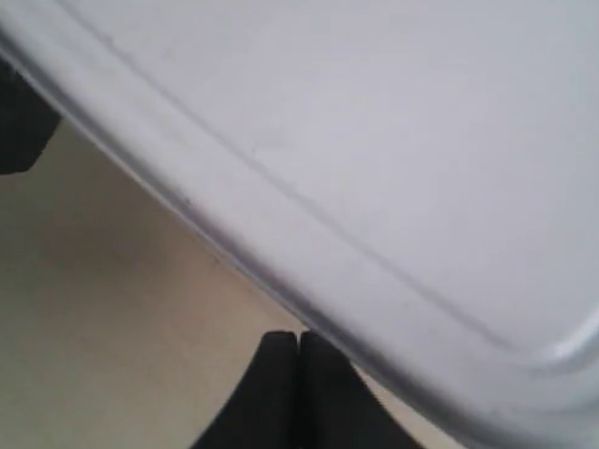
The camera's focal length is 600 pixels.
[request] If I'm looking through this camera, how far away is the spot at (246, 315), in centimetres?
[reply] 17.5
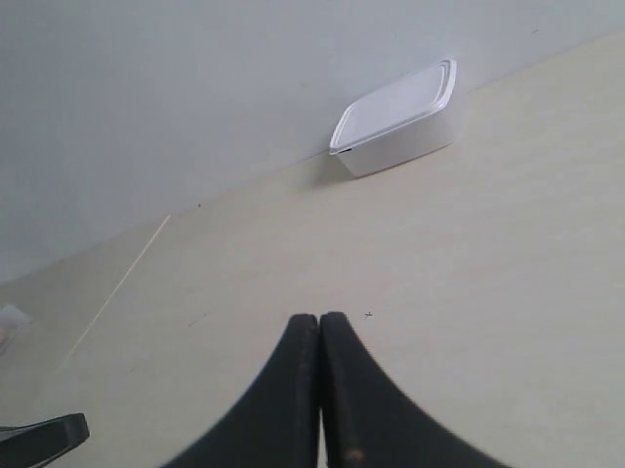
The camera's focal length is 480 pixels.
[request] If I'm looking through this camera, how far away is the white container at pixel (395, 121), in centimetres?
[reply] 62.9
